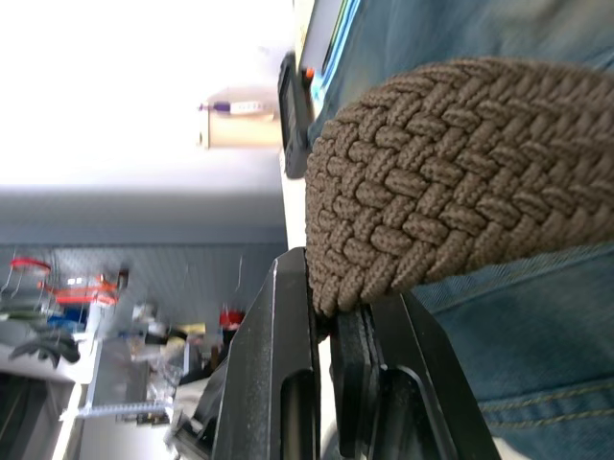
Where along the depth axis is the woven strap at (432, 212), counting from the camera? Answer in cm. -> 6.0cm, roughly.
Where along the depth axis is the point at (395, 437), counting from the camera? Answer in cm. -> 6.1cm, roughly.
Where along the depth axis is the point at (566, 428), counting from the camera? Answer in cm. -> 14.5cm, roughly.
